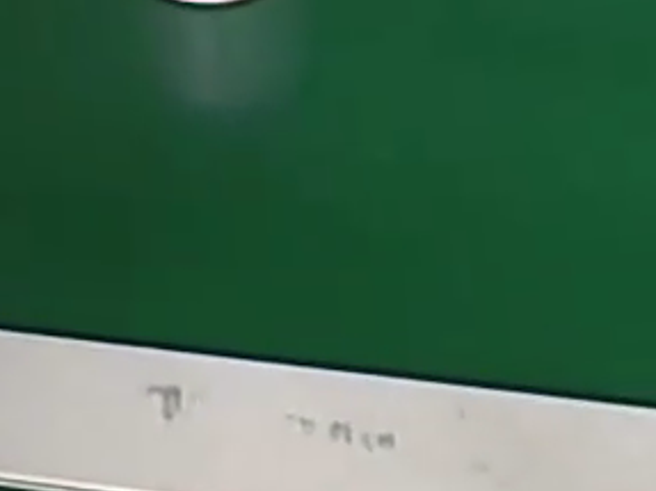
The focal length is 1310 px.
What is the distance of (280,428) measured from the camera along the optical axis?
333mm

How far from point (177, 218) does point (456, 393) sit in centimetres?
25.1

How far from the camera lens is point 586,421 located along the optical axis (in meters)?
0.329

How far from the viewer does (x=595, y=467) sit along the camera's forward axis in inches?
12.69

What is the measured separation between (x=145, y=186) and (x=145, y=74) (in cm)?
4.7

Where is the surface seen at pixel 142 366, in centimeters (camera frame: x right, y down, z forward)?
(-4.7, 3.1, 34.1)

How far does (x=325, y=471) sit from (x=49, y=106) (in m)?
0.261

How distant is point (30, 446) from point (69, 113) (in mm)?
233

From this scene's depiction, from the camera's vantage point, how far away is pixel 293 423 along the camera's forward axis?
1.093 feet

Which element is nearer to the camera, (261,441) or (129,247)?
(261,441)

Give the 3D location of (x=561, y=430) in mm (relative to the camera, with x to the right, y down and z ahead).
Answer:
(58, 46, 328)

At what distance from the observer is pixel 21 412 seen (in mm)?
338

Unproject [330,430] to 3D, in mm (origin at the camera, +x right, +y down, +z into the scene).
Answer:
(1, 46, 332)

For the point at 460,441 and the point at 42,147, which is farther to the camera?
the point at 42,147

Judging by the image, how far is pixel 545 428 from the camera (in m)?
0.328

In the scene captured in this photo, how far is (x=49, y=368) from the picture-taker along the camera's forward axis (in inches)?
13.51

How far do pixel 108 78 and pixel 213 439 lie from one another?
0.829ft

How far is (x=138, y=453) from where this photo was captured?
1.080ft

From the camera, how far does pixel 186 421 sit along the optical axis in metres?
0.334

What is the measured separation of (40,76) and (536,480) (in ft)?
0.970
